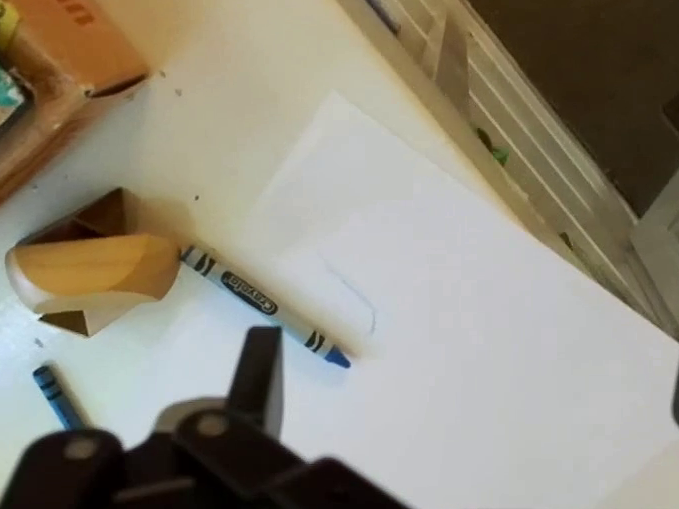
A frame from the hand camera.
Between the dark blue stick near x=58, y=396 and the small wooden block near x=93, y=264, the more distant from the lens is the dark blue stick.
Between the spot at x=632, y=25 and the blue Crayola crayon near x=263, y=304, the more distant from the lens is the spot at x=632, y=25.
Between the spot at x=232, y=147 and the spot at x=20, y=83, the more distant from the lens is the spot at x=232, y=147.
Between the spot at x=457, y=487 and the spot at x=295, y=115, the more distant from the lens is the spot at x=457, y=487.
Between the white paper near x=483, y=312 and the spot at x=78, y=44, the more distant from the lens is the white paper near x=483, y=312.
Taking depth into account, the spot at x=232, y=147 and the blue Crayola crayon near x=263, y=304 are 7.0 centimetres apart.
The camera is separated from the spot at x=300, y=424 by 35.8 centimetres.
